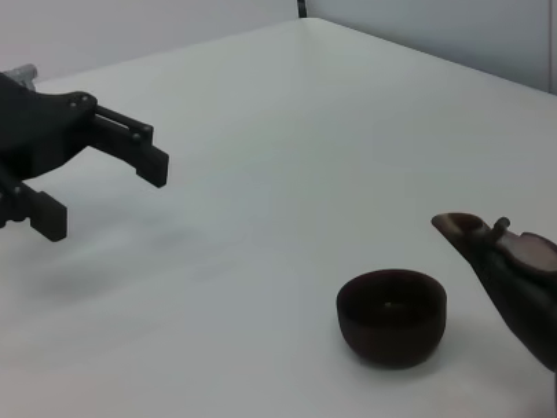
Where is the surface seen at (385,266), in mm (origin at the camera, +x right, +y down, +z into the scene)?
(61, 32, 472)

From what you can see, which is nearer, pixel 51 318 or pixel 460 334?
pixel 460 334

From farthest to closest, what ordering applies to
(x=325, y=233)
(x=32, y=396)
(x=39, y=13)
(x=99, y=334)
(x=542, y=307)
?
1. (x=39, y=13)
2. (x=325, y=233)
3. (x=99, y=334)
4. (x=32, y=396)
5. (x=542, y=307)

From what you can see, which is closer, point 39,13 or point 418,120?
point 418,120

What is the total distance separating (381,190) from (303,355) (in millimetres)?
181

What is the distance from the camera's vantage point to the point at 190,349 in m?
0.423

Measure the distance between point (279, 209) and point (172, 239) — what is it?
7.4 cm

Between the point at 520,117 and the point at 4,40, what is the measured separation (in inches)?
20.09

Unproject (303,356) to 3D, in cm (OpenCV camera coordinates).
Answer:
(1.2, 7.2, 40.8)

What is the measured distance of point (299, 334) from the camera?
423mm

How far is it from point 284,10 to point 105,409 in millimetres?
673

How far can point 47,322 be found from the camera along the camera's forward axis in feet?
1.514

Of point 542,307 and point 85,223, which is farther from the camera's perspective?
point 85,223

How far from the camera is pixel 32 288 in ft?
1.627

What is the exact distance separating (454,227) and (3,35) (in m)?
0.625

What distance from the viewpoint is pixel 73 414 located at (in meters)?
0.389

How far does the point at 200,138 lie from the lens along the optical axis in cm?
68.3

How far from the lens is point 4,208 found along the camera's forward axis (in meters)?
0.424

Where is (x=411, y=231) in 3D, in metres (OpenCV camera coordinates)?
(0.081, 0.014, 0.504)

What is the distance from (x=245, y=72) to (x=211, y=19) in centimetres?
13.8

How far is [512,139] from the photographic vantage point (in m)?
0.607

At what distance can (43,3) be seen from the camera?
0.839 m

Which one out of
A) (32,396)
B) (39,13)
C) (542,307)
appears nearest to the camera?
(542,307)
